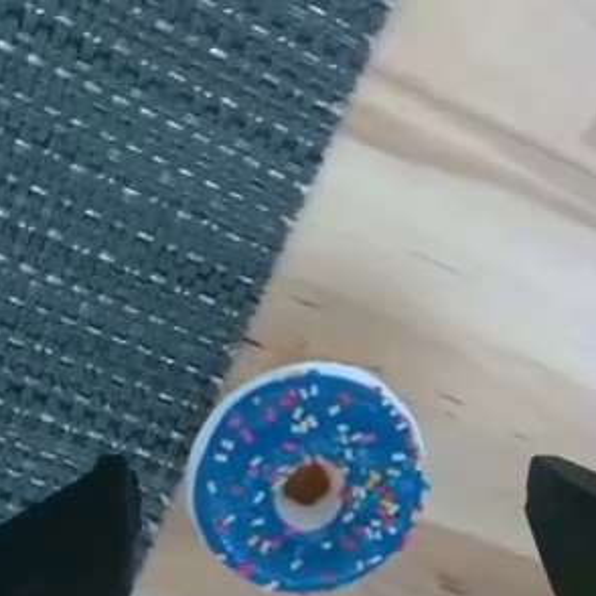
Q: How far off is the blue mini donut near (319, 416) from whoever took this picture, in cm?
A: The blue mini donut near (319, 416) sits about 12.7 cm away.
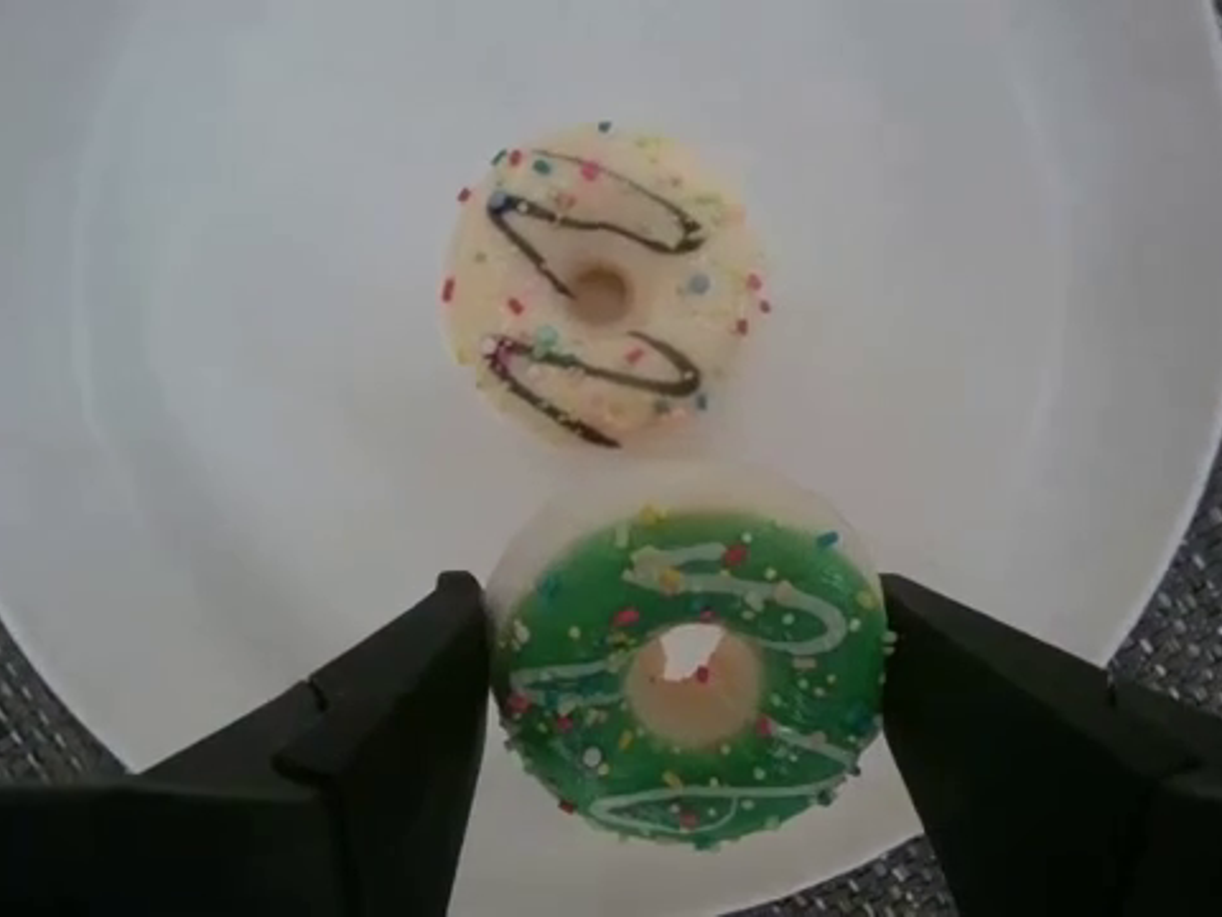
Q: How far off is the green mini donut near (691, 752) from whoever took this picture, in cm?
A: The green mini donut near (691, 752) sits about 9.4 cm away.
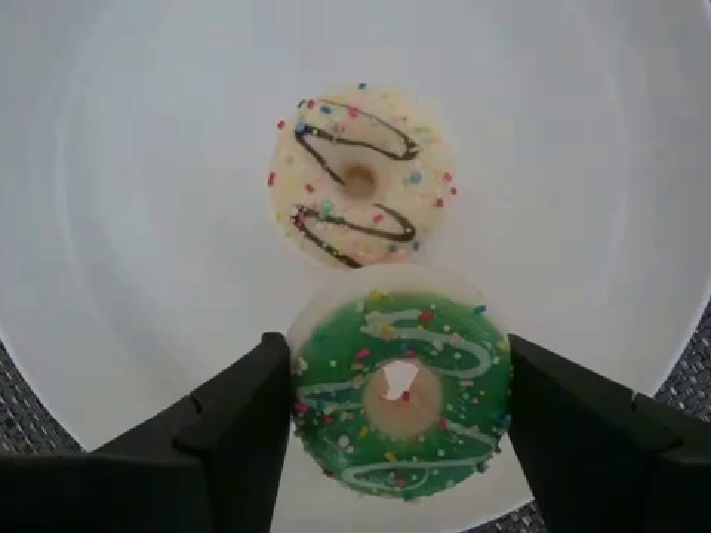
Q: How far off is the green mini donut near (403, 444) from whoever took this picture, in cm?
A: The green mini donut near (403, 444) sits about 9.3 cm away.
